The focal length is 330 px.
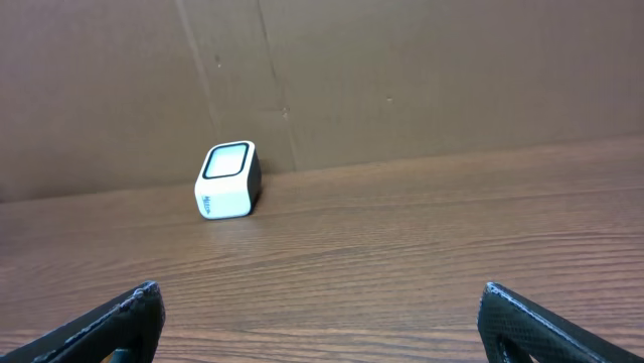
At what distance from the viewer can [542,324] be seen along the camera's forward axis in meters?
0.07

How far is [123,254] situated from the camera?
48.7cm

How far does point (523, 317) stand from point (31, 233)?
0.81m

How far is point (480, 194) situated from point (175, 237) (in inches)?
18.06

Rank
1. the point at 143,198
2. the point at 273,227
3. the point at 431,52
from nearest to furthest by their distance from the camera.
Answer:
the point at 273,227, the point at 431,52, the point at 143,198

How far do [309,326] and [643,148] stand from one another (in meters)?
0.56

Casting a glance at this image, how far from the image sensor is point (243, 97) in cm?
61.0

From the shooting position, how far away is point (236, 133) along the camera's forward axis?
645 mm

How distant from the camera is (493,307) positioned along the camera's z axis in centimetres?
8.7

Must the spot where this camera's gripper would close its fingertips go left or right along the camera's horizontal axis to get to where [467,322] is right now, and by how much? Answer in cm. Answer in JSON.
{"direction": "right", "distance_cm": 13.0}

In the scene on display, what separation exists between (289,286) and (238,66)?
1.335 ft

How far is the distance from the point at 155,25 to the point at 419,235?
0.56 meters

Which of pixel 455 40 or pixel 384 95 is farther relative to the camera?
pixel 384 95

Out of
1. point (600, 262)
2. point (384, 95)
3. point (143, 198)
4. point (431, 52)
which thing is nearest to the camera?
point (600, 262)

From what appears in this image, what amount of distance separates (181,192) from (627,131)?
803 mm

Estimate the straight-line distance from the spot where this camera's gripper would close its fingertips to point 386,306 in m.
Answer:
0.25

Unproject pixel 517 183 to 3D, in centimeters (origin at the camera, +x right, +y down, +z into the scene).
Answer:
(28.5, 0.4, 46.6)

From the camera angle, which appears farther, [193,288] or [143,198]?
[143,198]

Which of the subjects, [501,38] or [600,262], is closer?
[600,262]

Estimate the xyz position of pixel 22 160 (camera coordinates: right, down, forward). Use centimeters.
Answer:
(-69.8, -4.5, 76.1)

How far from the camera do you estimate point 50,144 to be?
0.73m

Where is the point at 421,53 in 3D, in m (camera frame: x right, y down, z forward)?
(0.165, -0.205, 0.528)

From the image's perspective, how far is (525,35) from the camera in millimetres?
492

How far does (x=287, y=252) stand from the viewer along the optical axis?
1.383ft

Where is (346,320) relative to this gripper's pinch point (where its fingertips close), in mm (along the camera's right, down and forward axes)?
(26, 98, 215)

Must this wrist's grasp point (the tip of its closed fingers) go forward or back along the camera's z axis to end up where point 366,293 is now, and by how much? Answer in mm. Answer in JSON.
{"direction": "forward", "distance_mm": 239}

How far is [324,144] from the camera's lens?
626 mm
